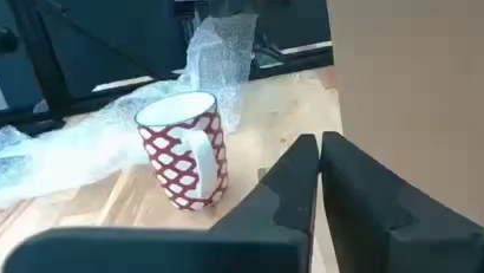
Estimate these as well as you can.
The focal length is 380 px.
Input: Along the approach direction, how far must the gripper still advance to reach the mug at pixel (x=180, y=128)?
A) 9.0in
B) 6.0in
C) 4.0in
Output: A
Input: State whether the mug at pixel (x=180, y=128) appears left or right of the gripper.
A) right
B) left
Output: B
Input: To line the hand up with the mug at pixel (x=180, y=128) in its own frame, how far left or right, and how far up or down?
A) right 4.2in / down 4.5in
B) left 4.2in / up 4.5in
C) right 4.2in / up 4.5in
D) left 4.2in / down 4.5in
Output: D
